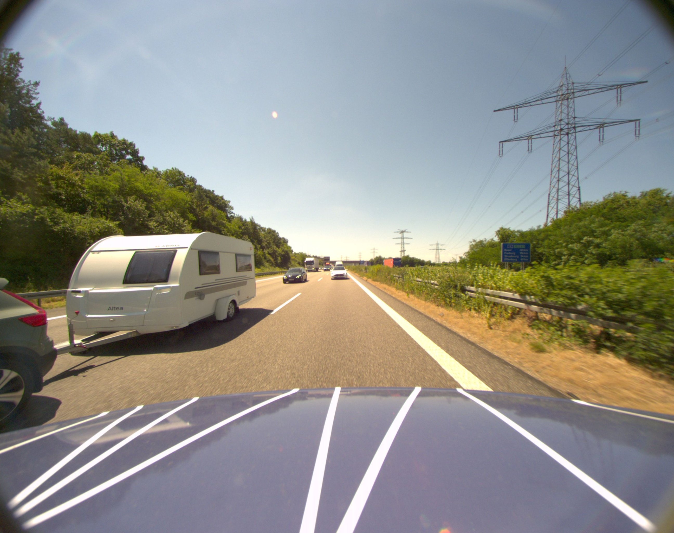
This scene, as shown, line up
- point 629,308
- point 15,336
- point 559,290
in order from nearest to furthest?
1. point 15,336
2. point 629,308
3. point 559,290

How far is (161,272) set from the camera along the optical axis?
5211mm

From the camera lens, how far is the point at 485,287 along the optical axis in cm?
661

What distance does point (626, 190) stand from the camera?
37.9 m

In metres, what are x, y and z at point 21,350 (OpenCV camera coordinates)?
(-3.37, 0.87, 2.52)

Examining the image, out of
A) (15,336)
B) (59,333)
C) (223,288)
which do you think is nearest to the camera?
(15,336)

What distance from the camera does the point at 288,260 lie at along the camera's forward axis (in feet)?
254

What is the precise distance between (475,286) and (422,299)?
317 cm

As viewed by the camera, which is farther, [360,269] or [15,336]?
[360,269]

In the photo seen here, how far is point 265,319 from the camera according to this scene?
300 inches

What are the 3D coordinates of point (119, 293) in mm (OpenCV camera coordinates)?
(-4603, 522, 4974)

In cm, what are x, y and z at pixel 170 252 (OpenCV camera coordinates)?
(-382, -38, 537)

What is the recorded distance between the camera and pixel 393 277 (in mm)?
17290

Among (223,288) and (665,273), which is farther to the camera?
(665,273)

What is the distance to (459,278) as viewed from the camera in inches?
321

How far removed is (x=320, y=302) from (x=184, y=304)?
628 cm

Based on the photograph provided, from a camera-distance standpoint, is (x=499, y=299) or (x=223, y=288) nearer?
(x=499, y=299)

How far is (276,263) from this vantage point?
67494mm

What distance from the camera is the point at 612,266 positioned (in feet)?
76.6

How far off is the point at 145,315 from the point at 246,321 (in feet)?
10.0

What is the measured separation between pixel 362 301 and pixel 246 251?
532 cm

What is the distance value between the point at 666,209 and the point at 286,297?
4688 cm

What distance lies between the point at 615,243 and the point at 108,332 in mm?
36399
